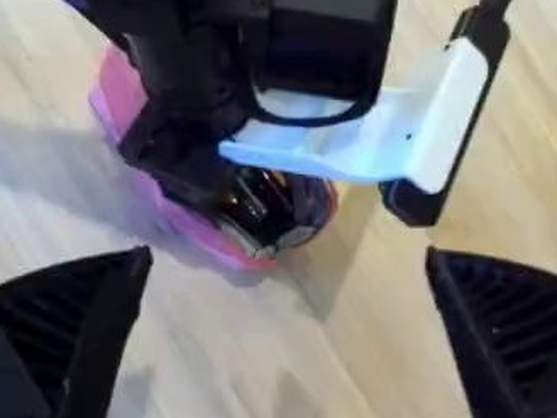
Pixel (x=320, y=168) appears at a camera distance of 320 mm.
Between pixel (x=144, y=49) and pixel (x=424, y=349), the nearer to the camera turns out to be pixel (x=144, y=49).
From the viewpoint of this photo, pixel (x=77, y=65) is 532 mm away.
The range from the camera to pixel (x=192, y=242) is 521 mm.
